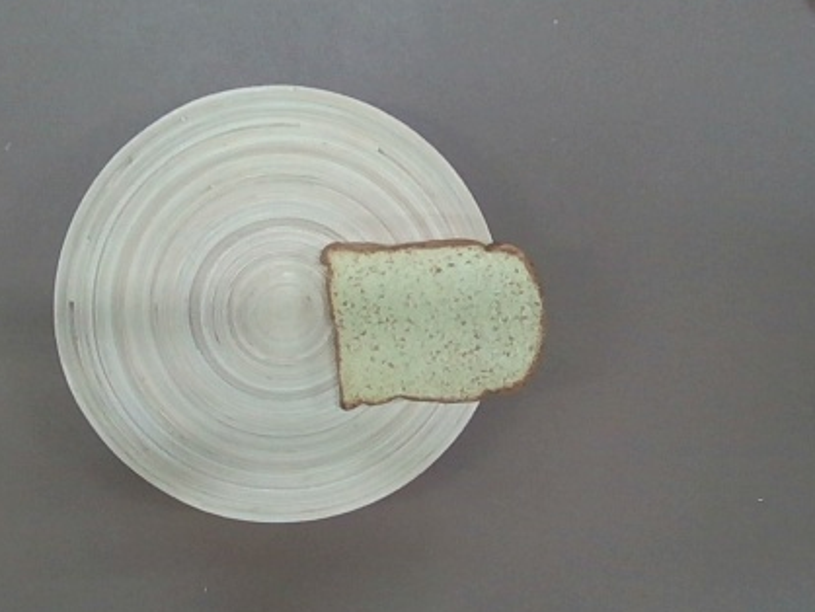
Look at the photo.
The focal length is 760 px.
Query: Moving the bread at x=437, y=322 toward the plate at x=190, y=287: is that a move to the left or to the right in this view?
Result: left
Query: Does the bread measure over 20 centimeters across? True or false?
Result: False
